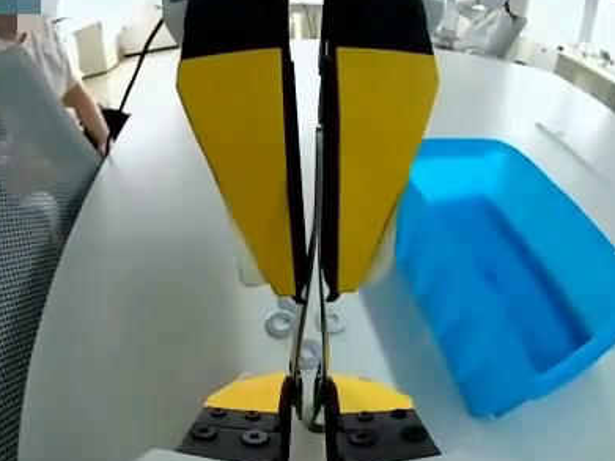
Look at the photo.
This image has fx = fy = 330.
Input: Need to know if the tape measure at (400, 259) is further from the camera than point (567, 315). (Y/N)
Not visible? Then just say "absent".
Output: absent
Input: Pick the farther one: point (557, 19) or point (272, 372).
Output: point (557, 19)
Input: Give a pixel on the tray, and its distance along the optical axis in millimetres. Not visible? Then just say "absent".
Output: (513, 268), 190 mm
